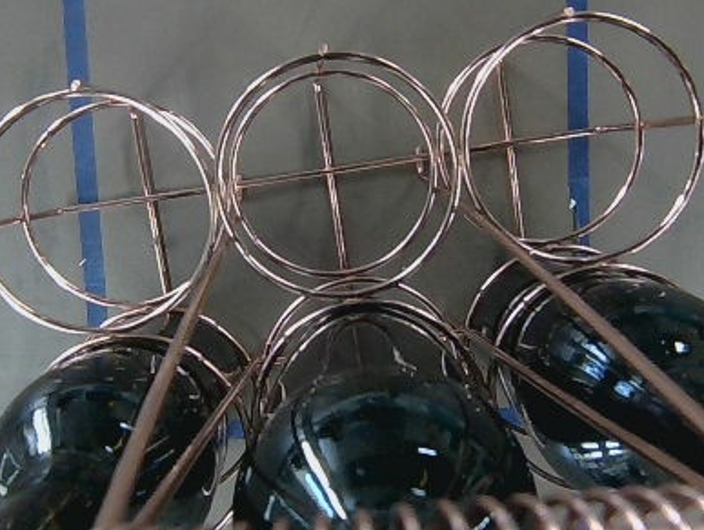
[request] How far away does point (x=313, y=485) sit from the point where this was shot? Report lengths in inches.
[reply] Roughly 7.1 in.
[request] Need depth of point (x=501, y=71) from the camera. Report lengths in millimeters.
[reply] About 402 mm from the camera.
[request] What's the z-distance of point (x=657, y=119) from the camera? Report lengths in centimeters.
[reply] I'd estimate 40.8 cm.
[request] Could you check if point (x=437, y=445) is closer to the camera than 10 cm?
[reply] No.
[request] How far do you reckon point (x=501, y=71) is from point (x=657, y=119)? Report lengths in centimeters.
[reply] Straight line: 8.0 cm.
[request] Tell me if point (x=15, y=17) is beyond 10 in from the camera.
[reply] Yes.
